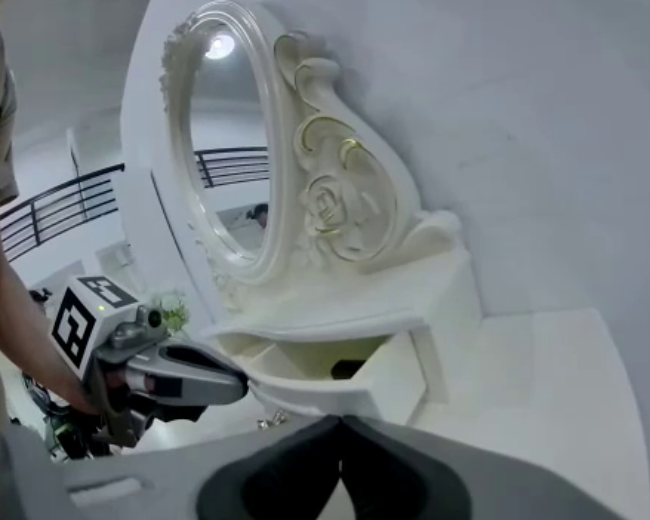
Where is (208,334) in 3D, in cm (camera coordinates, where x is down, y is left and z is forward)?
(17.9, 30.2, 51.9)

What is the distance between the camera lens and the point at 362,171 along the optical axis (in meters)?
0.238

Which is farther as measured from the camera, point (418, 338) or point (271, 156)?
point (271, 156)

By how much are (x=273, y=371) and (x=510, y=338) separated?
0.785ft

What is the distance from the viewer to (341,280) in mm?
307

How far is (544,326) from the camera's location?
152 millimetres

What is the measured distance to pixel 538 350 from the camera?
13.1 cm

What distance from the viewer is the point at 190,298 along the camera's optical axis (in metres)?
1.234

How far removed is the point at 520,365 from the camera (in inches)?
5.07

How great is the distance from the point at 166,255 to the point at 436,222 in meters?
1.466

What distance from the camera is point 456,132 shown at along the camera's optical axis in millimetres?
193

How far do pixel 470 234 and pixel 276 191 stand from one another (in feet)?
0.854

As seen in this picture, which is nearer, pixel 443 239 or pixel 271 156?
pixel 443 239

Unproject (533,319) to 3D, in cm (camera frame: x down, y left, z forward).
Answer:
(5.1, -21.3, 16.9)

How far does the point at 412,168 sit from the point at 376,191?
5.1cm

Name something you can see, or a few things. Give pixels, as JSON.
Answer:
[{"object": "ornate oval mirror", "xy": [230, 151]}, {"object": "tabletop", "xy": [550, 387]}, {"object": "dark makeup tube", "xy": [350, 366]}]

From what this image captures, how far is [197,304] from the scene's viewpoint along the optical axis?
1.248m

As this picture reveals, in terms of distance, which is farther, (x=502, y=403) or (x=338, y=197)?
(x=338, y=197)
